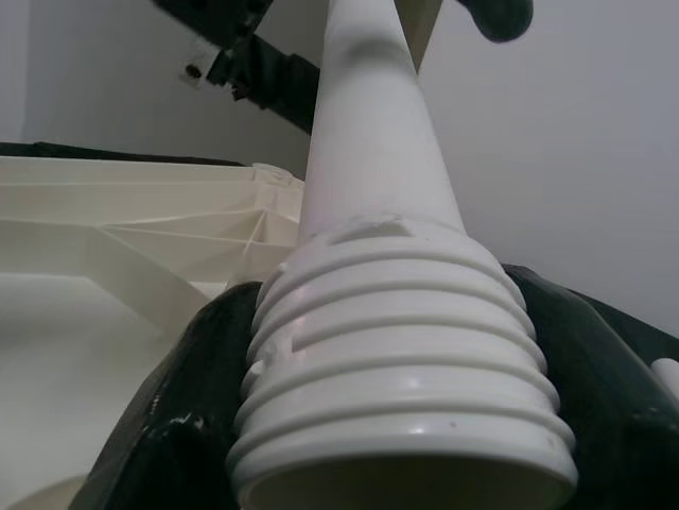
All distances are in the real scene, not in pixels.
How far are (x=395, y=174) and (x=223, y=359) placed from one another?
0.046 m

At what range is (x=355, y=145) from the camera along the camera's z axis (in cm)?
9.3

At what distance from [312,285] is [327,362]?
0.040ft

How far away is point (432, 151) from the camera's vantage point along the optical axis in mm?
97

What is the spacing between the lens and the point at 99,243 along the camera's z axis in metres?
0.255

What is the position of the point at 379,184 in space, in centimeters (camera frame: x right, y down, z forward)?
(0.7, -1.2, 8.1)

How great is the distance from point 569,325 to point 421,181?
0.036 metres

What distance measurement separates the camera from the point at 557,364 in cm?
6.3

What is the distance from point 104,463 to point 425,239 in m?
0.053

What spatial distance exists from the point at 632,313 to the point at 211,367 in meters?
0.579

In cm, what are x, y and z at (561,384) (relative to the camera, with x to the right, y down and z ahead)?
(3.2, 1.9, 6.2)

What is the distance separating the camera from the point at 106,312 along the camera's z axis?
221 millimetres

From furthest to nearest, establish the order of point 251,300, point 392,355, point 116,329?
point 116,329 → point 251,300 → point 392,355

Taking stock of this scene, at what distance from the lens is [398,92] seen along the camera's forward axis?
0.368 ft

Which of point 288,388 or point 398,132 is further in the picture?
point 398,132

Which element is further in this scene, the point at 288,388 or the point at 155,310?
the point at 155,310

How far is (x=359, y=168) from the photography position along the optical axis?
8.6cm

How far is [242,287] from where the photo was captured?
0.269ft

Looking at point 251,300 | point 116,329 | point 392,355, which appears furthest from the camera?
point 116,329

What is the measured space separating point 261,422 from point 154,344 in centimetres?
16.8

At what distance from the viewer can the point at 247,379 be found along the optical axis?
2.40 inches

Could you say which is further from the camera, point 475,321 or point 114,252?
point 114,252

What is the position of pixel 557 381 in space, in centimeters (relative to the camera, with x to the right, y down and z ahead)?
(3.2, 1.9, 6.2)
